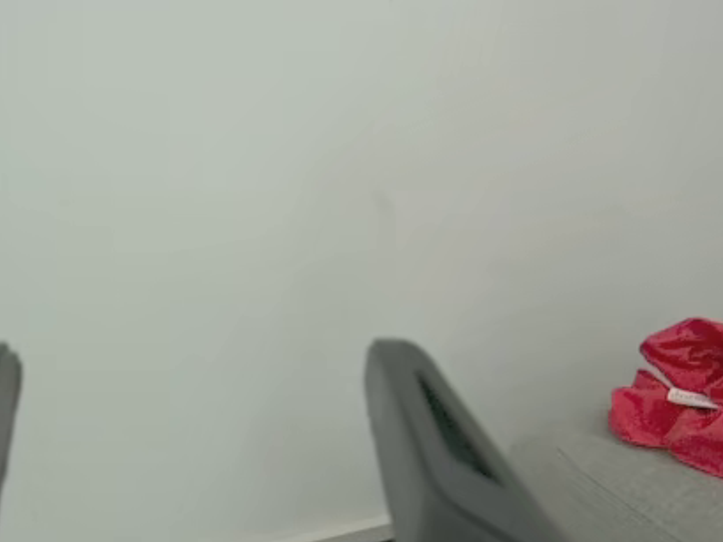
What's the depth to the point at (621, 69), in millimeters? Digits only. 864
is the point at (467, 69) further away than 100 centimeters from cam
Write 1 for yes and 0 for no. 0
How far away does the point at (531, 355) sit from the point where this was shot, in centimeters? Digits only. 95.6
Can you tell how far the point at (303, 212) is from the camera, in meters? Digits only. 0.720
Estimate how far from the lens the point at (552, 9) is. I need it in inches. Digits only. 31.0
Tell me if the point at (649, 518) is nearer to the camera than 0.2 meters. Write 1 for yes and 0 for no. 0
